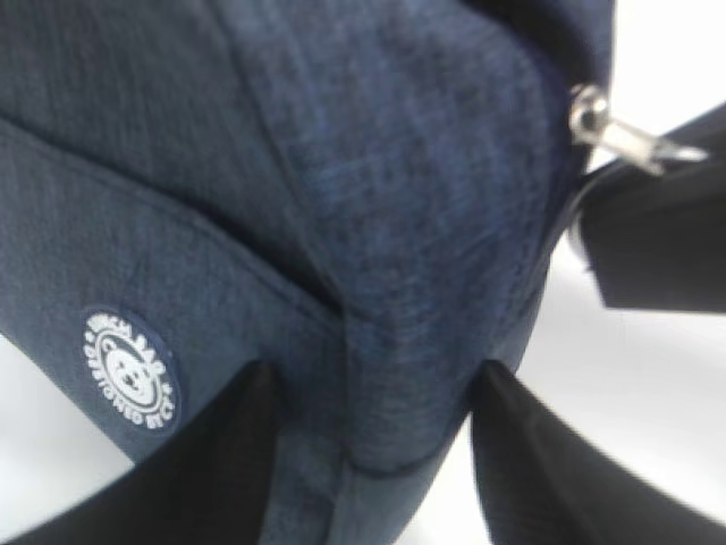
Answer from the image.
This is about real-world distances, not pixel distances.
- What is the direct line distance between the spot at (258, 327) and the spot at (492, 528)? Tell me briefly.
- Looks like 6 centimeters.
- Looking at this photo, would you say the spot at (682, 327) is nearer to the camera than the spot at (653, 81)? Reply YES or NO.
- YES
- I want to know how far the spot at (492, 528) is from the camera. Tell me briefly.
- It's roughly 10 centimeters from the lens.
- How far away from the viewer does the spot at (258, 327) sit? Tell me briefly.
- Its depth is about 11 centimeters.
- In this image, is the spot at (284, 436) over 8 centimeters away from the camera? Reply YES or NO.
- YES
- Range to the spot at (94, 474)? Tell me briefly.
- It's roughly 21 centimeters from the lens.
